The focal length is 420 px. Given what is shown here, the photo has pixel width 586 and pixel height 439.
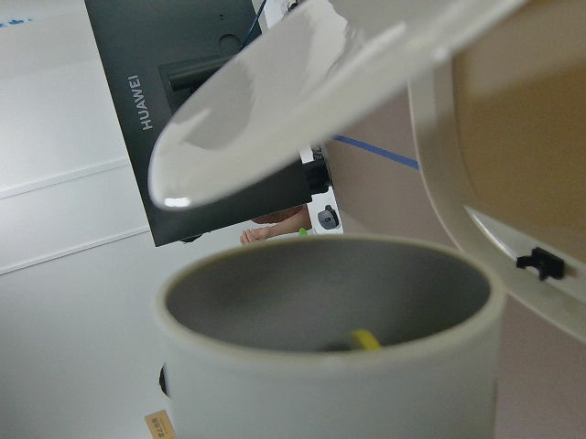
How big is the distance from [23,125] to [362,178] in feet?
7.715

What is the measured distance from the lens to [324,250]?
142mm

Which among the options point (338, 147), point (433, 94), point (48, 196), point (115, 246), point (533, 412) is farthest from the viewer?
point (115, 246)

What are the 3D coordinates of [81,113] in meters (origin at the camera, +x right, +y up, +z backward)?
(-1.192, 0.587, -2.377)

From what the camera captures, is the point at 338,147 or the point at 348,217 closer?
the point at 338,147

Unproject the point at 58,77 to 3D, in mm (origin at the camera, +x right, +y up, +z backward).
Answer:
(-1281, 766, -2292)

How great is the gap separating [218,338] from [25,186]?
2.740 m

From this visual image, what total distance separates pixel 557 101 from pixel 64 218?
2.756 m

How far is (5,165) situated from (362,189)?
7.949 ft

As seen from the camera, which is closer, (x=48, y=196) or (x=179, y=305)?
(x=179, y=305)

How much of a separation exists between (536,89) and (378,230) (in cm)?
49.3

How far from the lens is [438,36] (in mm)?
118

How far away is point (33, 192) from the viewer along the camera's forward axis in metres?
2.425

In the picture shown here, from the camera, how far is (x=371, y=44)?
0.131m

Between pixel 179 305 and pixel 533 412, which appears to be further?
pixel 533 412

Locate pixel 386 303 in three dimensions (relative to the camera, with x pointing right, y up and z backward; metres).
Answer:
(0.030, -0.028, -0.138)

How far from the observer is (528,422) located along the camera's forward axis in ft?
1.357

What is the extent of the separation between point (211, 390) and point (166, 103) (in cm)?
80.0

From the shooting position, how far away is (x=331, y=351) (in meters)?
0.142

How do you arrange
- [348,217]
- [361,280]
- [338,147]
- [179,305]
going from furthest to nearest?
[348,217] > [338,147] > [361,280] > [179,305]

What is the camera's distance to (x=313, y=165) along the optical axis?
38.89 inches

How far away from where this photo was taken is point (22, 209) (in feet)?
7.990

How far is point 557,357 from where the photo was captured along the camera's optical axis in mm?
346
